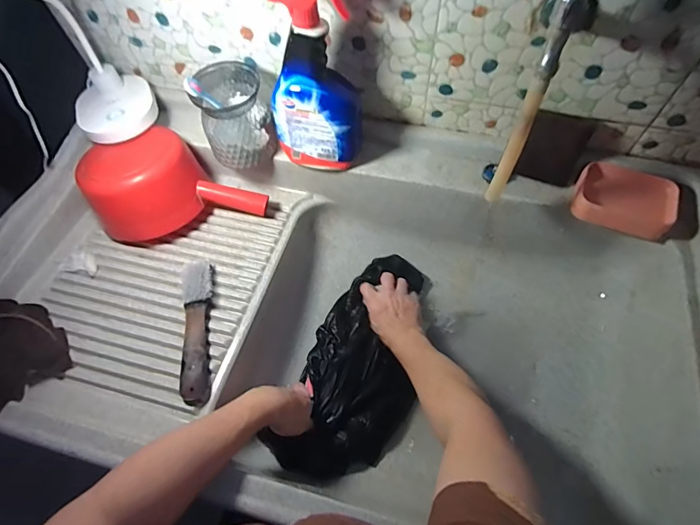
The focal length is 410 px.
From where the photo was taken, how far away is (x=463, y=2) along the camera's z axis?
478 mm

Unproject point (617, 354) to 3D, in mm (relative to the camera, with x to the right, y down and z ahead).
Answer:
(402, 139, 617)

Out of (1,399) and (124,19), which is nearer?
(1,399)

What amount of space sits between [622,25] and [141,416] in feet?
2.379

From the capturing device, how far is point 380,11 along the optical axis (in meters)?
0.513

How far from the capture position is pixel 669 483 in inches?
18.38

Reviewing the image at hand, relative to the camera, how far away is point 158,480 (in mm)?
370

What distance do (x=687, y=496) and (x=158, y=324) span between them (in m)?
0.669

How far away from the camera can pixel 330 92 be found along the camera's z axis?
0.550 metres

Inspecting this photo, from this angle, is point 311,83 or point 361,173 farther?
point 361,173

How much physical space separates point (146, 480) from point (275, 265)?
34.6 centimetres

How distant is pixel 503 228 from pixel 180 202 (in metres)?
0.520

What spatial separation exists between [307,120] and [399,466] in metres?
0.519

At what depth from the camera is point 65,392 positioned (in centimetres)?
53.4

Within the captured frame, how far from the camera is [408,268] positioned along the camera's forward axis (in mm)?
732

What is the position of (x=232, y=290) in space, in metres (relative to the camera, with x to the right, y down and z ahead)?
(-0.177, 0.042, 0.617)

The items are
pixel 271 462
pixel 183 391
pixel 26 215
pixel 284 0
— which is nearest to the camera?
pixel 284 0

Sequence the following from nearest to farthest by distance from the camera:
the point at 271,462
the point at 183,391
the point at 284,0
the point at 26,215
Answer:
the point at 284,0, the point at 183,391, the point at 271,462, the point at 26,215

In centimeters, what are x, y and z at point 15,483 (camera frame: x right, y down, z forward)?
(-51.6, 34.2, 63.4)

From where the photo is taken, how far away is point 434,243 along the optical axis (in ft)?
2.431

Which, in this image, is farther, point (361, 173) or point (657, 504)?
point (361, 173)

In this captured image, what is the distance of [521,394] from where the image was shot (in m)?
0.660

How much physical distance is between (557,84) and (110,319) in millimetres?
690
